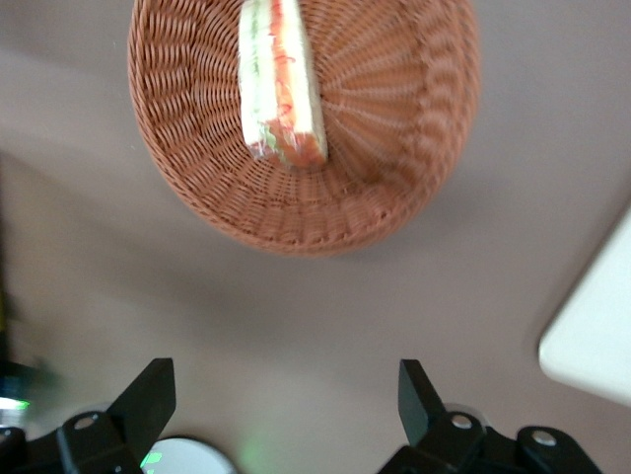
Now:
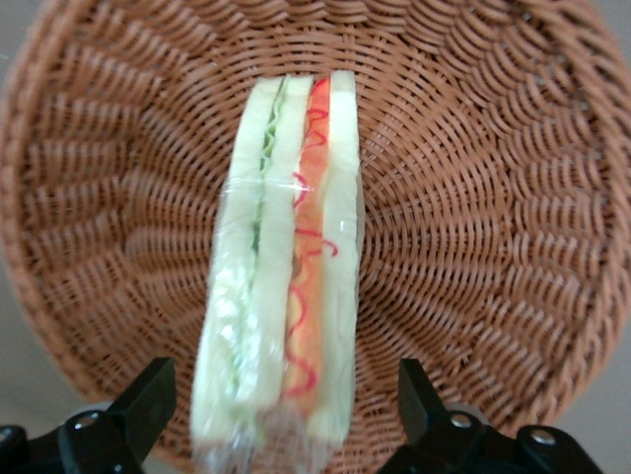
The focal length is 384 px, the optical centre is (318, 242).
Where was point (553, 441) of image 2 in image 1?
on the gripper
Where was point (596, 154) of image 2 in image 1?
out of view
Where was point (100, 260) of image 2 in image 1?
[191, 141]
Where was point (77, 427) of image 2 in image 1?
on the gripper
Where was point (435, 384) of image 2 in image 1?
[400, 159]
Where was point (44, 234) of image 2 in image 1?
[162, 127]
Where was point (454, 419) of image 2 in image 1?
on the gripper
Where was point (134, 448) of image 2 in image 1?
on the gripper
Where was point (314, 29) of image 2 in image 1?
out of view
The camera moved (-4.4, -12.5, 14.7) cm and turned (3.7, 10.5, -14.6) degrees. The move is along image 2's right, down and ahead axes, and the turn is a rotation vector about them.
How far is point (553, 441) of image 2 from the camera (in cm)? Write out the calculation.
Match in image 1: it moves with the camera, so can't triangulate
Estimated depth ~ 9.3 cm
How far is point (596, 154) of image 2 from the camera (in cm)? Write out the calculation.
Match in image 1: out of view, so can't triangulate
Estimated depth ~ 15.9 cm
